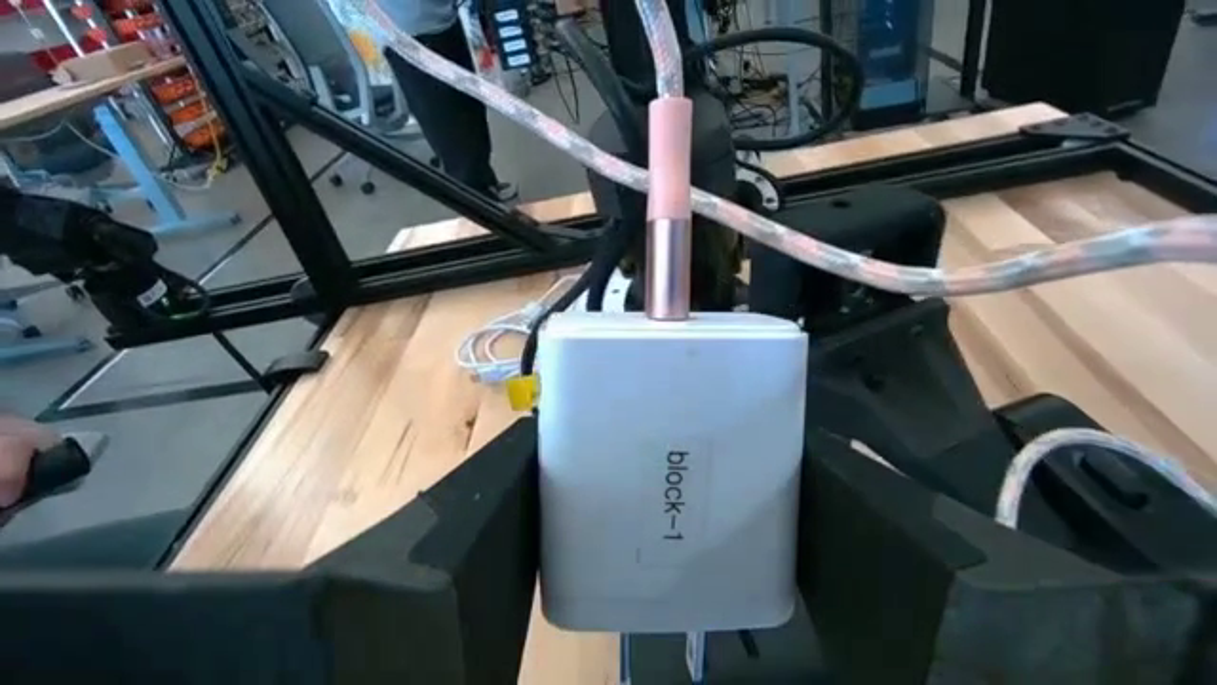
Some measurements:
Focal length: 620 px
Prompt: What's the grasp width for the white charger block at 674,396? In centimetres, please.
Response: About 3.7 centimetres.

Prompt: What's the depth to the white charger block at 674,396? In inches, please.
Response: About 3.4 inches.

